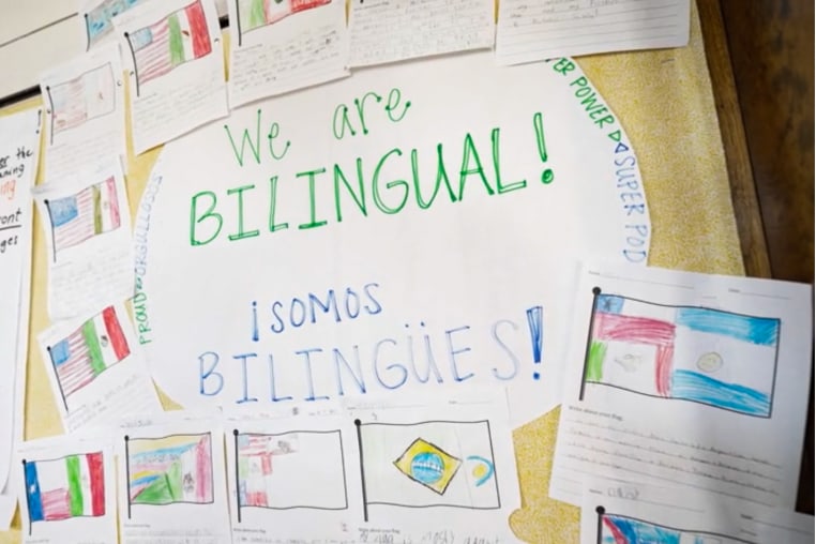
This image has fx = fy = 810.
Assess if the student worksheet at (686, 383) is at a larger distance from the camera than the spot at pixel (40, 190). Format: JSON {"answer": false}
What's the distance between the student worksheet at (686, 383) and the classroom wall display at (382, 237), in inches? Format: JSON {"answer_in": 13.0}
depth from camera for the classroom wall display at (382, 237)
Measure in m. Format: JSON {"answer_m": 0.842}
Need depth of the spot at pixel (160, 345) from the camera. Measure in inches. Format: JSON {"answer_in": 36.9}
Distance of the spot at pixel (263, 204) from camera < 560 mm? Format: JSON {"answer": false}
